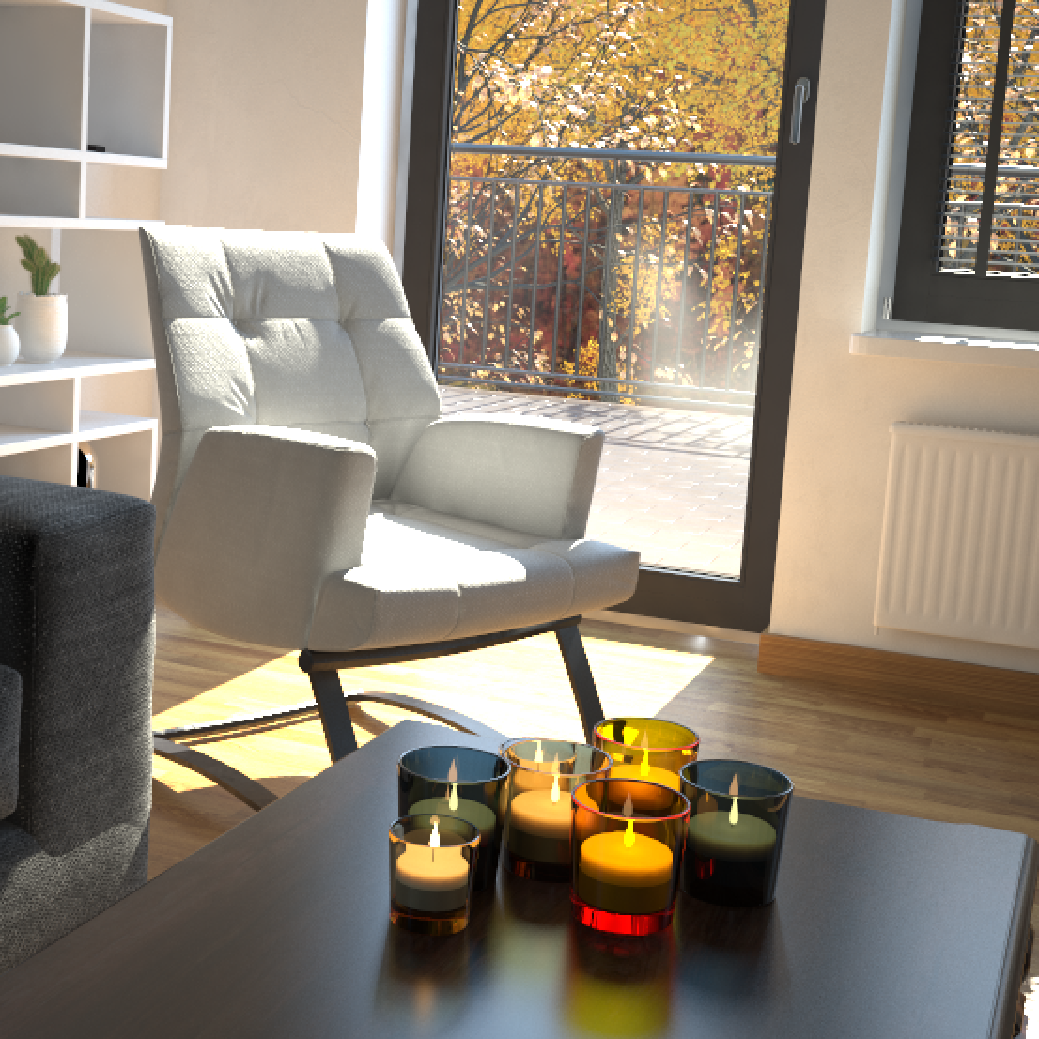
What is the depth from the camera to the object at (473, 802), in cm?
115.9
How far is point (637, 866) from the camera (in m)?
1.071
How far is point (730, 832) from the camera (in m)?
1.124
